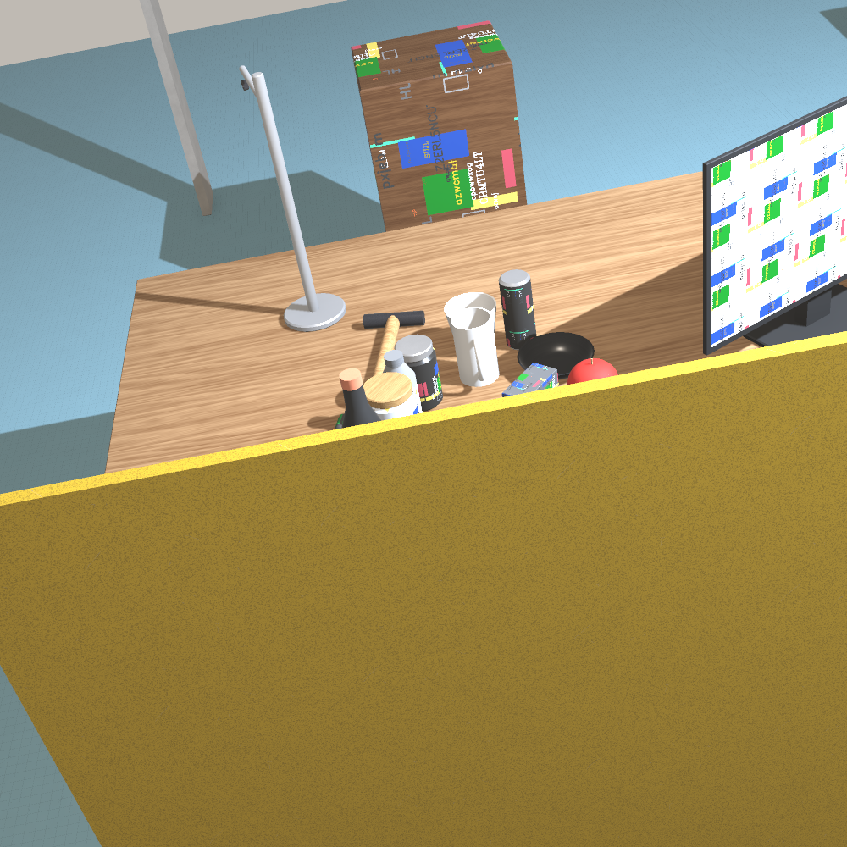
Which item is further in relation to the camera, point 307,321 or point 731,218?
point 307,321

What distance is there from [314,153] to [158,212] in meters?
0.64

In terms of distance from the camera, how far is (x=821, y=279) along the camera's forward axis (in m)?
1.83

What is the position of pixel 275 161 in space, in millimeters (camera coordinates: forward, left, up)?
(1973, 254, 451)

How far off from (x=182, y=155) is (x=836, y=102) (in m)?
3.33

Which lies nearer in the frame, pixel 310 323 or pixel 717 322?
pixel 717 322

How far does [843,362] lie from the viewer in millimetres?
1215

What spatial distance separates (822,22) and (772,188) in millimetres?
3429

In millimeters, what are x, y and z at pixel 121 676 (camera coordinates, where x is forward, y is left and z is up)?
(1365, 359, -301)

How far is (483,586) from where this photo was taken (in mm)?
1348

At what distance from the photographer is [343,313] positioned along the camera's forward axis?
7.048ft

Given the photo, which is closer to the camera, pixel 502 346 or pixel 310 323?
pixel 502 346

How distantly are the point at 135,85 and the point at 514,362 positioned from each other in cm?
393.4

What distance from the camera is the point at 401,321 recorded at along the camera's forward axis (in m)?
2.08

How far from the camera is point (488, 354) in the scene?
1.88 m

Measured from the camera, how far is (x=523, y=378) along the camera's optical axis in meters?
1.60

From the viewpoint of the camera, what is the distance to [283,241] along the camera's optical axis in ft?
12.54
